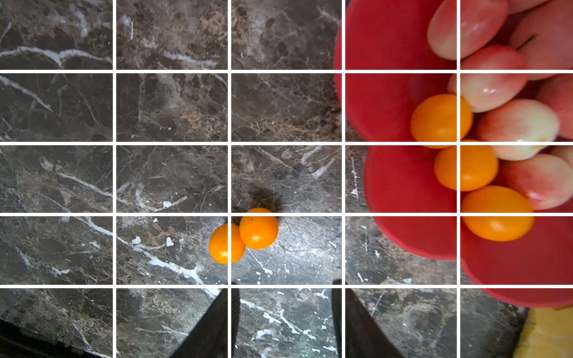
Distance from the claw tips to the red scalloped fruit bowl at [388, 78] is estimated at one hundred thirty-seven millimetres.
